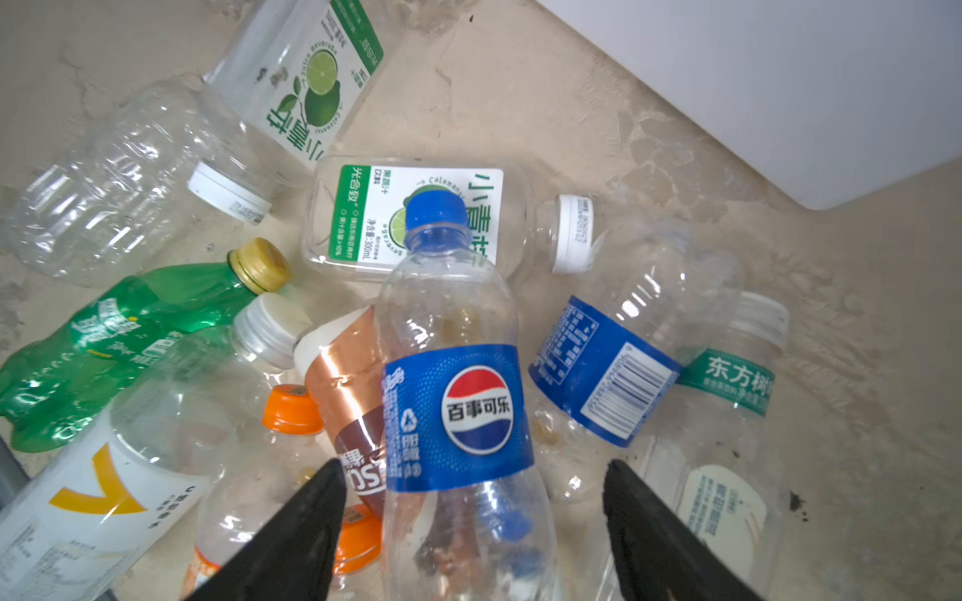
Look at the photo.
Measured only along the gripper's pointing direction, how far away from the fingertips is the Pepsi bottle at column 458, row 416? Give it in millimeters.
approximately 20 mm

